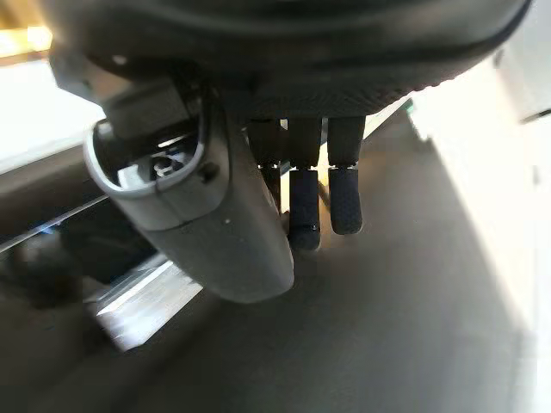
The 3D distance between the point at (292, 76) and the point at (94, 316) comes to 23.9 centimeters.
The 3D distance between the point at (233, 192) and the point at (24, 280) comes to 20.2 centimeters.
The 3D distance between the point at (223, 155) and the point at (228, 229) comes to 2.0 centimeters.
